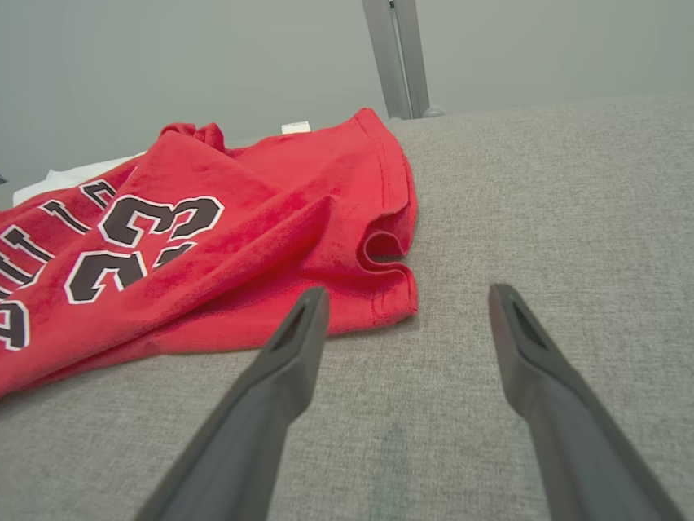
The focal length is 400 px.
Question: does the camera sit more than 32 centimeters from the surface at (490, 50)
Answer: Yep.

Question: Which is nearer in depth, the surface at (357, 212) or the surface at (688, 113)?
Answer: The surface at (357, 212).

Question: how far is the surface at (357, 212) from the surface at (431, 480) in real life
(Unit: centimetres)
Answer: 12.3 centimeters.

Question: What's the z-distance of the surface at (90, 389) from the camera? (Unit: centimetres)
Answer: 20.1 centimeters.

